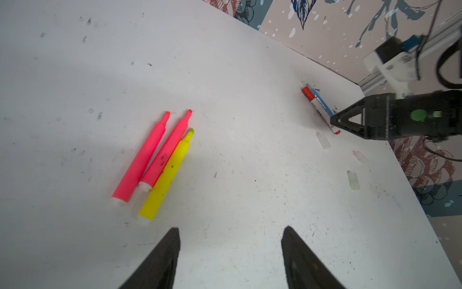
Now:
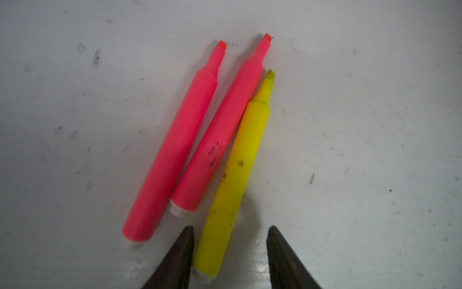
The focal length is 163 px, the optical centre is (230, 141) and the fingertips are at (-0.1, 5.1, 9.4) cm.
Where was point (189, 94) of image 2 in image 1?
[151, 133]
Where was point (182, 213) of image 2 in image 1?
[146, 187]
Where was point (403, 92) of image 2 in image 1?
[257, 136]
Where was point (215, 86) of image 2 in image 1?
[164, 130]
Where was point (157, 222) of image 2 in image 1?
[131, 193]
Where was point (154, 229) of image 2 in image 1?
[130, 197]
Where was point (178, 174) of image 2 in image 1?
[143, 171]
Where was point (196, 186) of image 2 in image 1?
[154, 174]
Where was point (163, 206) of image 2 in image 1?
[135, 185]
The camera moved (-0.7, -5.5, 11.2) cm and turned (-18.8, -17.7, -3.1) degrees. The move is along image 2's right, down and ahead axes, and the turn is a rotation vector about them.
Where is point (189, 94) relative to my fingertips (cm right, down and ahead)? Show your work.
In image 1: (151, 133)
Lens distortion: small
Corrected for the turn = (151, 133) rotated by (18.8, 17.7, 3.1) degrees = (206, 77)
Disparity in x = 206 − 189 = 17 px
Pixels from centre = 206 − 230 = -24 px
Depth = (focal length × move right − pixels from centre × move ahead) / disparity = (163 × (-0.7) − (-24) × 11.2) / 17 = (-114.1 − (-268.8)) / 17 = 154.7 / 17 = 9.1 cm
Right of the camera = (x − centre x) × depth / focal length = (189 − 230) × 9.1 / 163 = -2.3 cm
Down from the camera = (y − centre y) × depth / focal length = (94 − 141) × 9.1 / 163 = -2.6 cm
Offset = (right, down, depth) − fingertips = (-2.3, -2.6, 9.1) − (-0.1, 5.1, 9.4) = (-2.2, -7.7, -0.3) cm
Is that point where the fingertips would close? no
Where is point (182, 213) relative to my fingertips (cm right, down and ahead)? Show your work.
In image 1: (146, 187)
Lens distortion: small
Corrected for the turn = (146, 187) rotated by (18.8, 17.7, 3.1) degrees = (204, 128)
Disparity in y = 128 − 213 = -85 px
Pixels from centre = 128 − 141 = -13 px
Depth = (focal length × move down − pixels from centre × move ahead) / disparity = (163 × (-5.5) − (-13) × 11.2) / (-85) = (-896.5 − (-145.6)) / (-85) = -750.9 / (-85) = 8.8 cm
Right of the camera ≈ -2.6 cm
Down from the camera ≈ 3.7 cm
Offset = (right, down, depth) − fingertips = (-2.6, 3.7, 8.8) − (-0.1, 5.1, 9.4) = (-2.5, -1.4, -0.6) cm
Is that point where the fingertips would close? maybe
